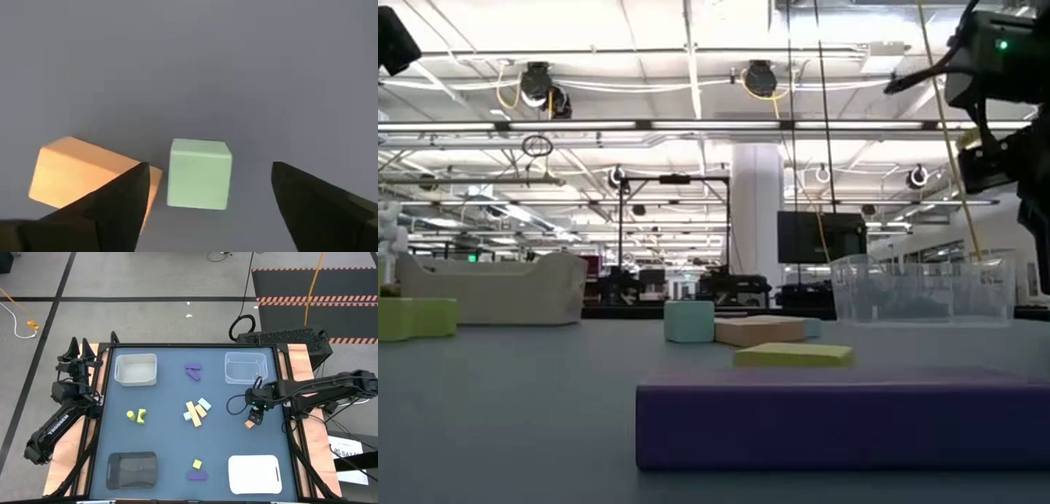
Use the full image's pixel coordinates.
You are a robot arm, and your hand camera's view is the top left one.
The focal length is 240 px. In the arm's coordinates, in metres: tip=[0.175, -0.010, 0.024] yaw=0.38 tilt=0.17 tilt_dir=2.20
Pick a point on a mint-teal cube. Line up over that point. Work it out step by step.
Mint-teal cube: pixel (200, 173)
Going straight down, the gripper lands at: (209, 170)
Gap right in the picture: about -0.005 m
Gap up in the picture: about -0.001 m
Picture right, in the arm's axes = (cos(yaw), sin(yaw)) = (cos(0.38), sin(0.38)) = (0.929, 0.371)
Picture up, in the arm's axes = (-sin(yaw), cos(yaw)) = (-0.371, 0.929)
Move = gap right * picture right + gap up * picture up = -0.005 * (0.929, 0.371) + (-0.001) * (-0.371, 0.929) = (-0.004, -0.003) m
Goal = tip + move = (0.175, -0.010) + (-0.004, -0.003) = (0.171, -0.013) m
Length of the move = sqrt((-0.004)^2 + (-0.003)^2) = 0.005 m
Lined up to begin with (within 0.02 m)? 0.005 < 0.02, so yes
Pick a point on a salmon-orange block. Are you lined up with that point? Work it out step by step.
Salmon-orange block: pixel (84, 179)
Going straight down, the gripper lands at: (209, 170)
Gap right in the picture: about -0.061 m
Gap up in the picture: about -0.007 m
Picture right, in the arm's axes = (cos(yaw), sin(yaw)) = (cos(0.38), sin(0.38)) = (0.929, 0.371)
Picture up, in the arm's axes = (-sin(yaw), cos(yaw)) = (-0.371, 0.929)
Move = gap right * picture right + gap up * picture up = -0.061 * (0.929, 0.371) + (-0.007) * (-0.371, 0.929) = (-0.054, -0.029) m
Goal = tip + move = (0.175, -0.010) + (-0.054, -0.029) = (0.121, -0.039) m
Length of the move = sqrt((-0.054)^2 + (-0.029)^2) = 0.061 m
Lined up (within 0.02 m)? 0.061 >= 0.02, so no
